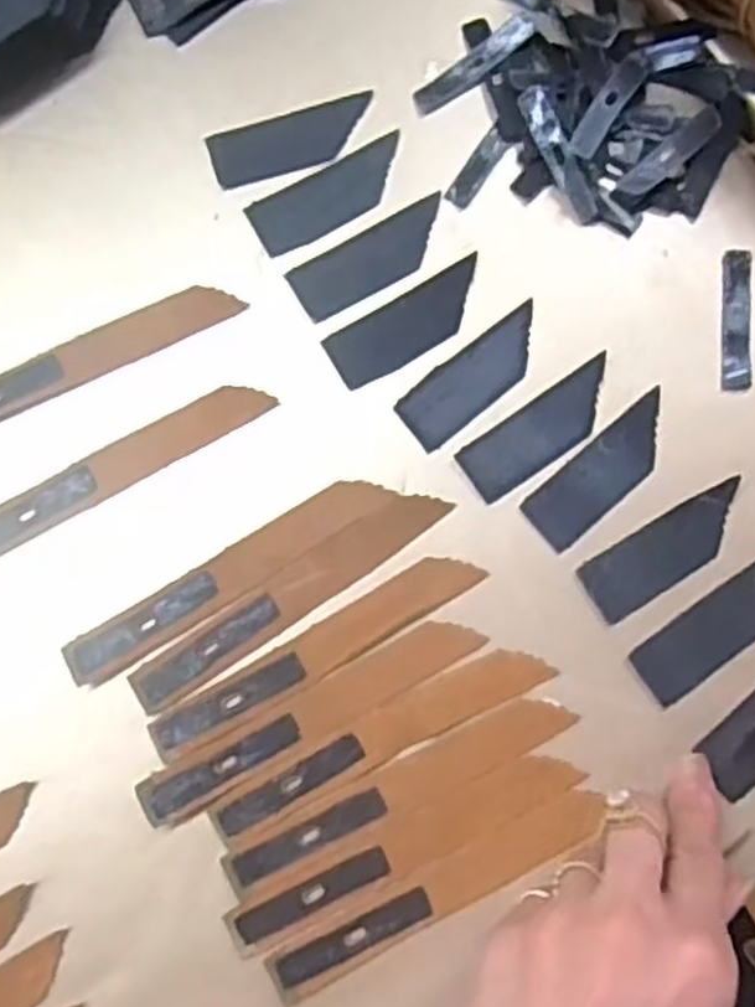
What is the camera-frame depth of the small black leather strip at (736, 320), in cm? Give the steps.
Edge pixels: (736, 249), (736, 392)
Real span across the view: about 5.3 cm
Span in pixels = 392 - 249 = 143 px
Focal length: about 940 px
Depth = focal length * real span / span in pixels = 940 * 5.3 / 143 = 34.8 cm
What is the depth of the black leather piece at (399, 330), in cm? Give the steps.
Edge pixels: (325, 350), (476, 264)
Real span across the view: about 6.5 cm
Span in pixels = sqrt((476 - 325)^2 + (350 - 264)^2) = 174 px
Depth = focal length * real span / span in pixels = 940 * 6.5 / 174 = 35.1 cm
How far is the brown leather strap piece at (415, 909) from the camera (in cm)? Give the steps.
Edge pixels: (272, 982), (602, 805)
Real span across the view: about 12.4 cm
Span in pixels = sqrt((602 - 272)^2 + (982 - 805)^2) = 374 px
Depth = focal length * real span / span in pixels = 940 * 12.4 / 374 = 31.2 cm
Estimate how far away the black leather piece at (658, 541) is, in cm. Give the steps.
Edge pixels: (579, 579), (739, 477)
Real span across the view: about 6.7 cm
Span in pixels = sqrt((739 - 579)^2 + (579 - 477)^2) = 190 px
Depth = focal length * real span / span in pixels = 940 * 6.7 / 190 = 33.1 cm
